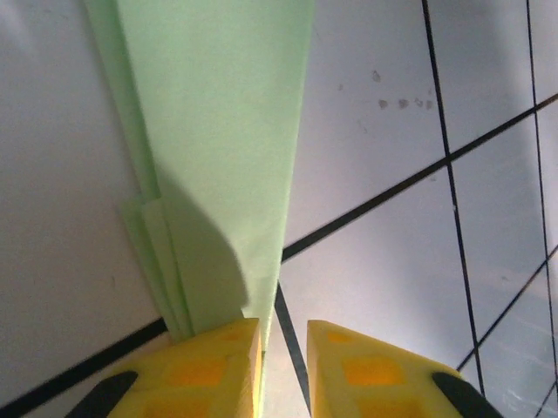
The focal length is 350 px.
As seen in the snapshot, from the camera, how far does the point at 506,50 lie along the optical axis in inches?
6.85

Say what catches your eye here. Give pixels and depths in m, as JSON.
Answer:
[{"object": "paper plane", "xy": [218, 130], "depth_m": 0.086}]

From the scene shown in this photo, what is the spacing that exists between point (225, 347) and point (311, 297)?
0.132ft

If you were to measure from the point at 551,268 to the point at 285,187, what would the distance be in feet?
0.76

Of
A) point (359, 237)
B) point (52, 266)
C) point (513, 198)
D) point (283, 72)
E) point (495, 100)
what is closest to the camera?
point (52, 266)

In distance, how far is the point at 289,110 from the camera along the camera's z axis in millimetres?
98

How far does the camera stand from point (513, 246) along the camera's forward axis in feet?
0.64

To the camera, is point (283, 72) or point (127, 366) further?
point (283, 72)

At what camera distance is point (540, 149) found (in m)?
0.21

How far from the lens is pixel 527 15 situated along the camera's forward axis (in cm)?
18.5

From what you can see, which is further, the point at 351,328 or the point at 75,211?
the point at 351,328

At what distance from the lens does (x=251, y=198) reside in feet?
0.30

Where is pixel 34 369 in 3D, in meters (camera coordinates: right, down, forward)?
(-0.048, 0.031, 0.067)

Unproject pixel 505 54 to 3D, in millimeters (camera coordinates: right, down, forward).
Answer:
(116, -80, 174)

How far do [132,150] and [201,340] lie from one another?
1.77 inches

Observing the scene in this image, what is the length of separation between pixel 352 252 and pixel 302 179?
0.03 m

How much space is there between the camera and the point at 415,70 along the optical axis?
13.1 centimetres

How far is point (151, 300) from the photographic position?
0.08 metres
